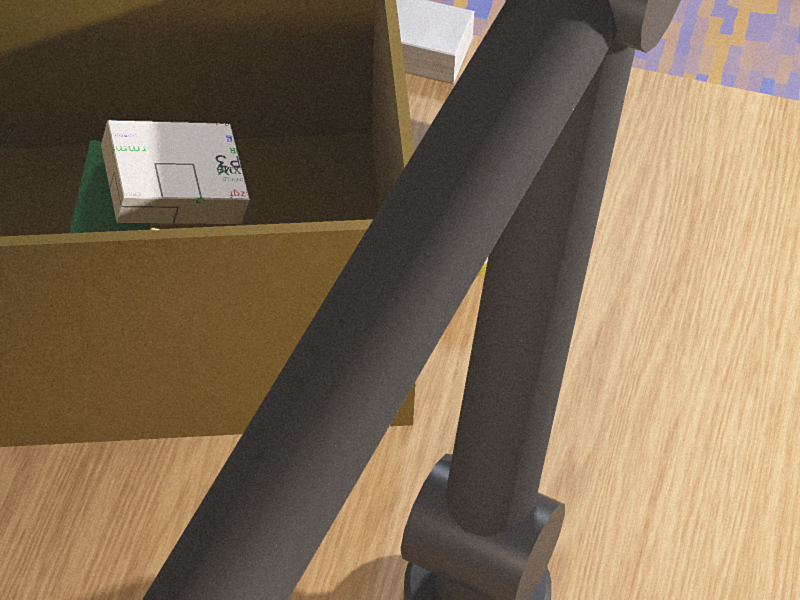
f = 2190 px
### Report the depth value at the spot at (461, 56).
about 1.83 m

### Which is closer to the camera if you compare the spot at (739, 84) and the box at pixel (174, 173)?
the box at pixel (174, 173)

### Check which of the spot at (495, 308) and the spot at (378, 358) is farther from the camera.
the spot at (495, 308)

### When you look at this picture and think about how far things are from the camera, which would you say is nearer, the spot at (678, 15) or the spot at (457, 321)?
the spot at (457, 321)

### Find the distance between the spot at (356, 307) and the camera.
about 1.04 m

